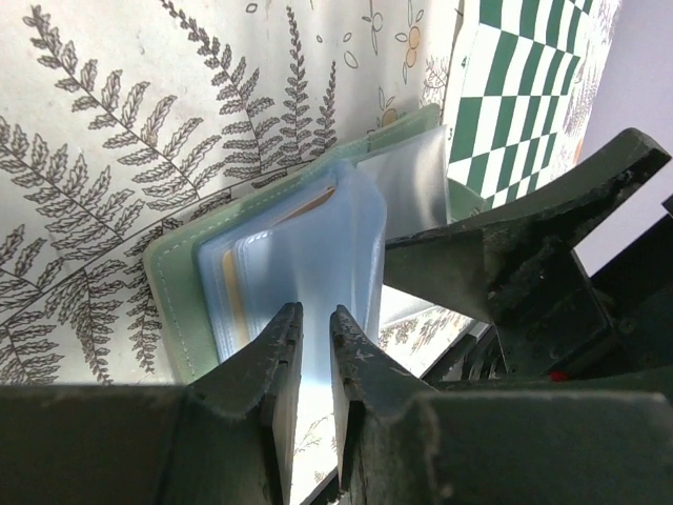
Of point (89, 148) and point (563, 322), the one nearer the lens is point (89, 148).
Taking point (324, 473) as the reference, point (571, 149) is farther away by 14.0 inches.
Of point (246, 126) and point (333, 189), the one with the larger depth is point (333, 189).
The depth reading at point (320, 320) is 6.7 inches.
